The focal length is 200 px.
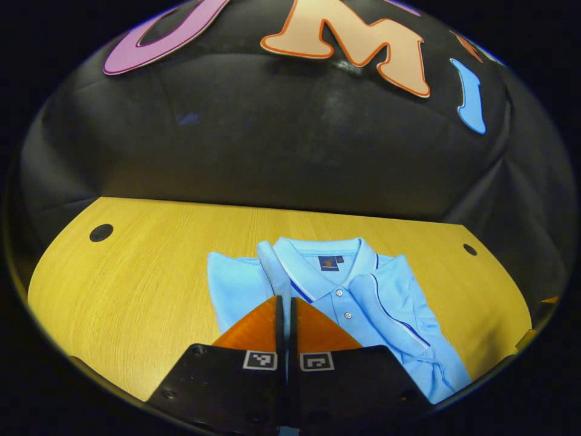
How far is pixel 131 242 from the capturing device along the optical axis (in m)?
0.219

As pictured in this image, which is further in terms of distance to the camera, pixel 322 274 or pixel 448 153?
pixel 448 153

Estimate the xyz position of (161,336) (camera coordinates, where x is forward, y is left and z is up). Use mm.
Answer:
(123, 128, -132)

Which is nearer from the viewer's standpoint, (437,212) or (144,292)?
(144,292)

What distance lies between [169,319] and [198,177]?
0.249 meters

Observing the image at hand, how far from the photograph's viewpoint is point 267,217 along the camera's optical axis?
0.336 m

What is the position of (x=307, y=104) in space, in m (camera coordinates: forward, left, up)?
(0.241, -0.025, 0.191)

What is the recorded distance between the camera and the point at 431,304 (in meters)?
0.201

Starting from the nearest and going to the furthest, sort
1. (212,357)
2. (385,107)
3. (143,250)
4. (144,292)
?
1. (212,357)
2. (144,292)
3. (143,250)
4. (385,107)

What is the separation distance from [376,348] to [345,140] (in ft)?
1.029

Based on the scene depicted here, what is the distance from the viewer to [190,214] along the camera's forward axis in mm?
305

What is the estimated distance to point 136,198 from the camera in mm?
300

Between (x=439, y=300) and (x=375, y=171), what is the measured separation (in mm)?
283

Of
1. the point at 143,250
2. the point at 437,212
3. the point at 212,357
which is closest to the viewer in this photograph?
the point at 212,357

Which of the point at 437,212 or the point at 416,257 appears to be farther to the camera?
the point at 437,212

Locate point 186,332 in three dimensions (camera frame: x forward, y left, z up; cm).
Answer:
(13.7, 10.3, -12.7)

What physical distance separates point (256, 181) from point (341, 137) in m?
0.164

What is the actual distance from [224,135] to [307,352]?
30.2 cm

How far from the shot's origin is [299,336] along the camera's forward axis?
85mm

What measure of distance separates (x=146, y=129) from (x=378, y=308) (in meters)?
0.434

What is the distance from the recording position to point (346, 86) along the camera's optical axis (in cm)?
22.4

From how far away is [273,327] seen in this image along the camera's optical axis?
0.093 meters

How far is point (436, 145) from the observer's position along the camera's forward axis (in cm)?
29.5
